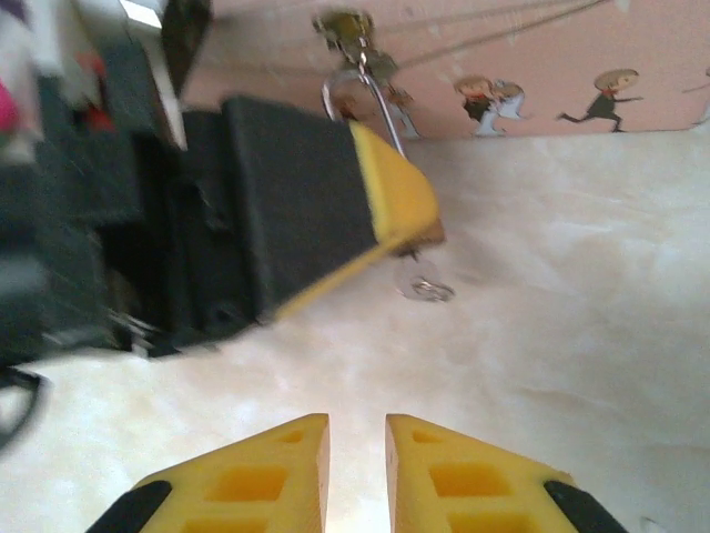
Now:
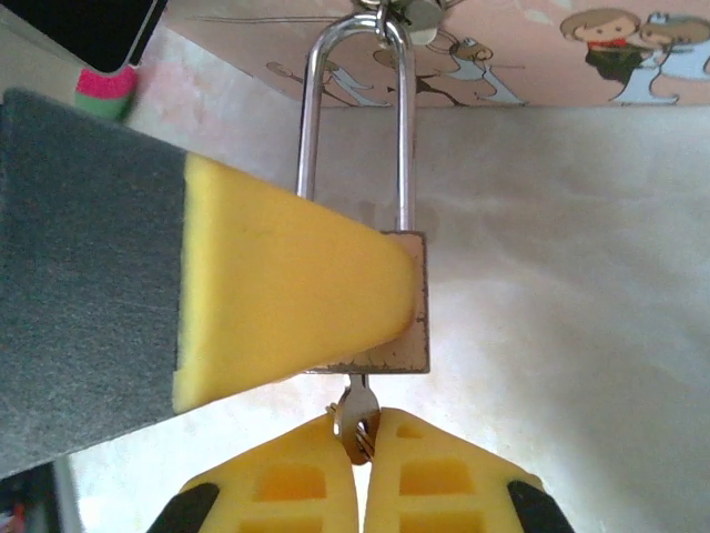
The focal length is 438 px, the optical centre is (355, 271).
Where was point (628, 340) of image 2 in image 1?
[519, 272]
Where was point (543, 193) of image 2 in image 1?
[455, 195]
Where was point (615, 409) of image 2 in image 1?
[518, 312]
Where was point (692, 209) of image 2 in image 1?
[540, 197]
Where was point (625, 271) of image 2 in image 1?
[511, 234]
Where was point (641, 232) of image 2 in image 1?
[516, 212]
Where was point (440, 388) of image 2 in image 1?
[400, 330]
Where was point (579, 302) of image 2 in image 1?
[488, 255]
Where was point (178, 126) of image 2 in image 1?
hidden
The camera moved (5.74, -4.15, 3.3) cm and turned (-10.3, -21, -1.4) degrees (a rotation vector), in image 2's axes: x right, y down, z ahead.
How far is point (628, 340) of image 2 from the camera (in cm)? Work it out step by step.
In image 1: (519, 272)
Lens distortion: small
Without the rotation = (519, 272) rotated by (10.3, 21, 1.4) degrees = (750, 189)
Disparity in y = 189 - 340 = -151 px
Pixels from centre = 189 - 271 = -82 px
Depth = (focal length * move down - pixels from centre * move ahead) / disparity = (438 * (-4.15) - (-82) * 3.3) / (-151) = (-1817.7 - (-270.6)) / (-151) = -1547.1 / (-151) = 10.2 cm
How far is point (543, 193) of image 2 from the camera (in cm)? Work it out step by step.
In image 1: (455, 195)
Lens distortion: small
Without the rotation = (455, 195) rotated by (10.3, 21, 1.4) degrees = (665, 93)
Disparity in x = 665 - 543 = 122 px
Pixels from centre = 665 - 355 = 310 px
Depth = (focal length * move right - pixels from centre * move ahead) / disparity = (438 * 5.74 - 310 * 3.3) / 122 = (2514.12 - 1023) / 122 = 1491.12 / 122 = 12.2 cm
